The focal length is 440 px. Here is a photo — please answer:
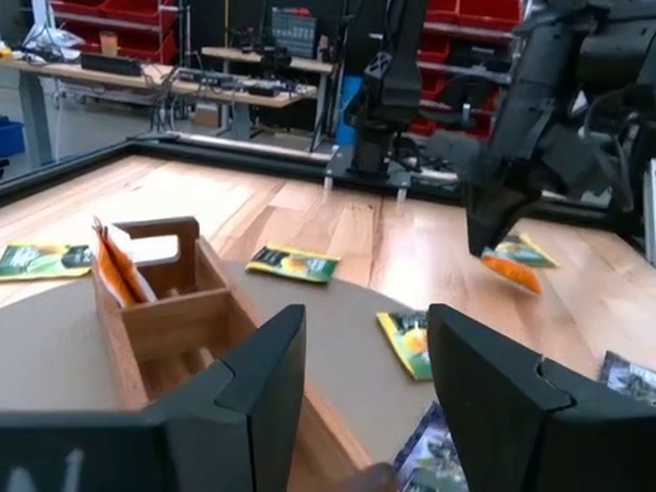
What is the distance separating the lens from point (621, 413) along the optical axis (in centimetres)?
5.6

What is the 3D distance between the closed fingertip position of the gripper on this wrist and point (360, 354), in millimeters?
208

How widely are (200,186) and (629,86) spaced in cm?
47.0

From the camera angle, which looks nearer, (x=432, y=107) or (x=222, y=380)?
(x=222, y=380)

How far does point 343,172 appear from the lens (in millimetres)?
647

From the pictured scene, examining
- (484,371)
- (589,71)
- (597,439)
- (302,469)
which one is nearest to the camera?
(597,439)

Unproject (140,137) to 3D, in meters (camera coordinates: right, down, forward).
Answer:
(-0.299, -0.173, 0.703)

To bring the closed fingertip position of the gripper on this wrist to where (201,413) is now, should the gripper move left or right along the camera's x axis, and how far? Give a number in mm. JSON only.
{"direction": "left", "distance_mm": 27}

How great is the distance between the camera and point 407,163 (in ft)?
2.226

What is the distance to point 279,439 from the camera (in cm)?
7.6

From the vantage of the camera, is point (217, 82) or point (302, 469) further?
point (217, 82)

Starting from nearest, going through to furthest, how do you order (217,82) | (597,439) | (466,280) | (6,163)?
(597,439) < (466,280) < (217,82) < (6,163)

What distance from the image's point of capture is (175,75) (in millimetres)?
1972

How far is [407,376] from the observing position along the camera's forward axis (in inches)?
11.56

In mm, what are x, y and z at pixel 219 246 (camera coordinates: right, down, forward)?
(-107, 1, 437)

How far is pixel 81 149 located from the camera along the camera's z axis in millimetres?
2991

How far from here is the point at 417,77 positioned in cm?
58.0

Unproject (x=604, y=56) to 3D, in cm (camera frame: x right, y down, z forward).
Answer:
(19.8, -13.6, 31.5)

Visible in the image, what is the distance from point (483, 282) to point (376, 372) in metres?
0.192

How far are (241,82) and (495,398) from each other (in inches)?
83.25

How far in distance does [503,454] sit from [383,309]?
296 mm

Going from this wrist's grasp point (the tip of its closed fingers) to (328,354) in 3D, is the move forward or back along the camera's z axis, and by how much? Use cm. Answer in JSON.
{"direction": "forward", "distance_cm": 19.5}

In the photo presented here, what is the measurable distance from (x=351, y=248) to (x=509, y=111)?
0.198 m

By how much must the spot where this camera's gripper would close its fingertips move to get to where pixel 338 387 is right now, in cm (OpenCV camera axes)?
(-0.4, 6.9, 16.7)

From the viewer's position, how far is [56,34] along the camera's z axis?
223.6 cm

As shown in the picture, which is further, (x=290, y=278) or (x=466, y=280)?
(x=466, y=280)

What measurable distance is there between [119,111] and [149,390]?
169.74 inches
